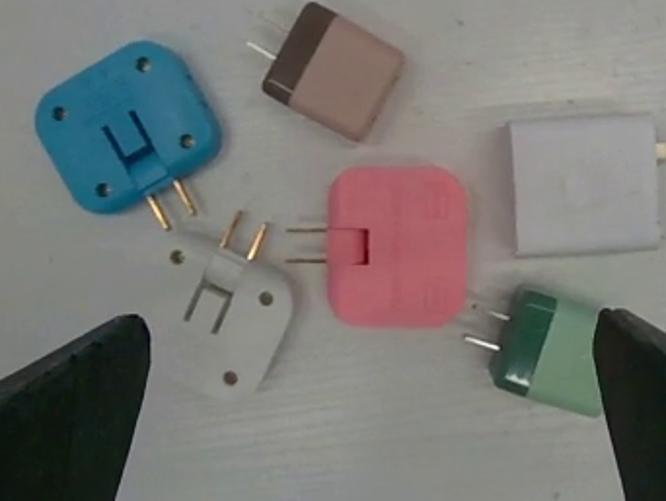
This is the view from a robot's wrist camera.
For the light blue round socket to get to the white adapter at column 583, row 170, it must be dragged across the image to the right.
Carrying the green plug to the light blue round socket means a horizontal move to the left in the frame.
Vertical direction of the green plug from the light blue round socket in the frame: down
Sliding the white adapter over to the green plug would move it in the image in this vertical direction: down.
